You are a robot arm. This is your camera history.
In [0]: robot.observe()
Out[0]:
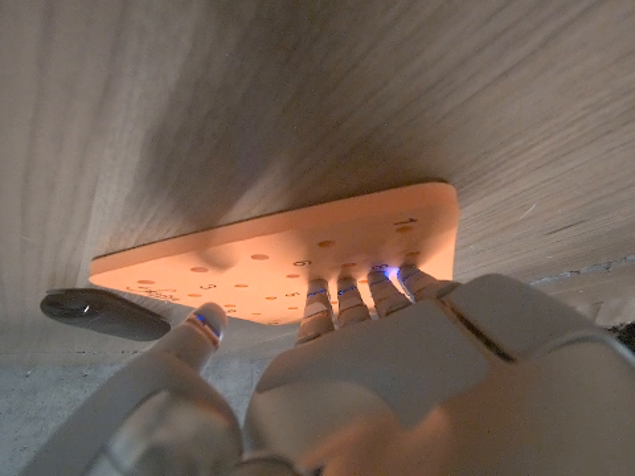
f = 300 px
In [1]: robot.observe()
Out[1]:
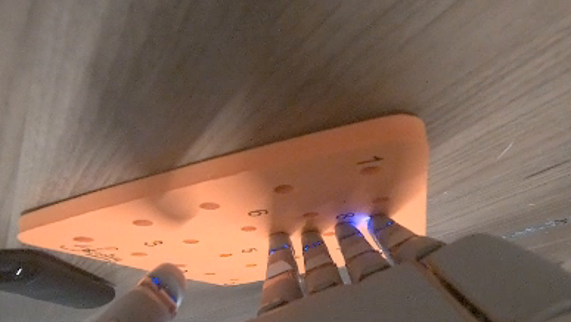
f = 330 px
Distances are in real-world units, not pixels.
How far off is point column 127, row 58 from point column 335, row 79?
1.8 inches
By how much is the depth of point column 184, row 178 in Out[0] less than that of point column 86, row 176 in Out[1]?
1.0 inches
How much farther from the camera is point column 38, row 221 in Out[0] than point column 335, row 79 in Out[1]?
1.0 inches
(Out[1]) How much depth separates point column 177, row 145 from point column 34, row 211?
1.1 inches
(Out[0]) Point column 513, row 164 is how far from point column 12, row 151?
5.3 inches
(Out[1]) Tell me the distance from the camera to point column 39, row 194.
4.8 inches
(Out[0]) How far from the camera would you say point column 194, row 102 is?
2.7 inches
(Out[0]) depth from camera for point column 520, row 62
2.3 inches
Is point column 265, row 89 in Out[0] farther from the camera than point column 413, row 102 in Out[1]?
No
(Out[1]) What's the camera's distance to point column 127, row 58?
3.0 inches
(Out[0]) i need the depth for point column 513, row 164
3.3 inches
